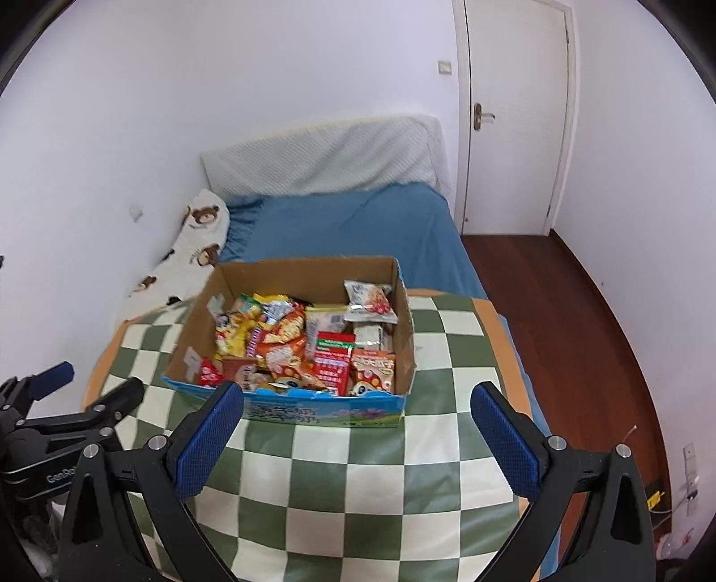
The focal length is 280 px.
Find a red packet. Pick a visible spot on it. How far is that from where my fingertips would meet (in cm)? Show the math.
Where the fingertips would meet: at (359, 378), depth: about 12.9 cm
Red packet: at (331, 360), depth: about 40.0 cm
Forward = object depth - fingertip depth = 40.0 - 12.9 = 27.1 cm
Right of the fingertips: about -3.8 cm
Down from the fingertips: about 4.9 cm
Straight-line distance = sqrt(forward^2 + right^2 + down^2) = sqrt(27.1^2 + (-3.8)^2 + 4.9^2) = 27.8 cm
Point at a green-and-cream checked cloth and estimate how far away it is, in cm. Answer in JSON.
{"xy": [414, 502], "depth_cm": 29.7}
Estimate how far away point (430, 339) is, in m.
0.466
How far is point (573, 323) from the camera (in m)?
1.304
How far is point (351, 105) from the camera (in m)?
1.323
